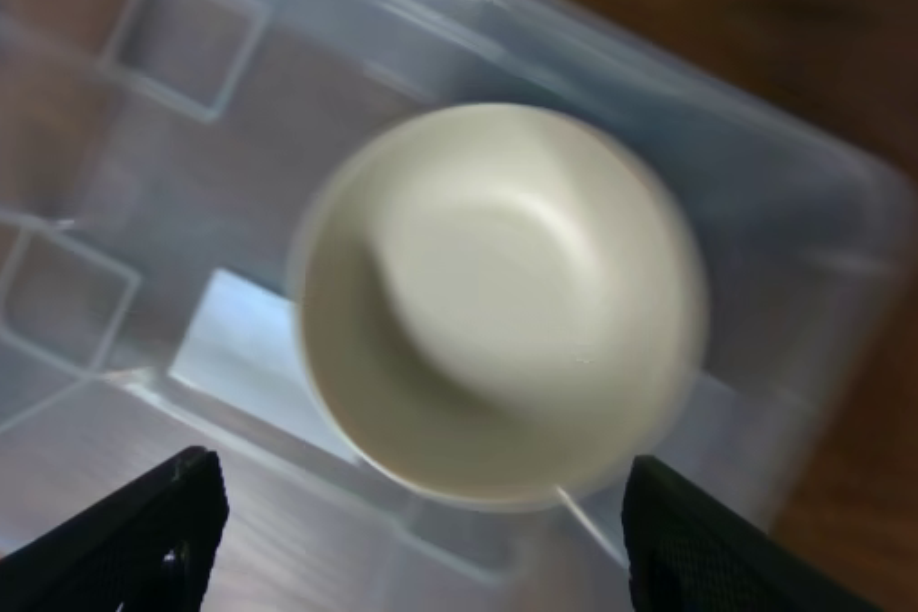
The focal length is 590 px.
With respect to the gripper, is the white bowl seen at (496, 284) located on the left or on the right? right
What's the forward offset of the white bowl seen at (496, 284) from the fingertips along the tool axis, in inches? 8.5
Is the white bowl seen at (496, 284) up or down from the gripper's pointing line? down
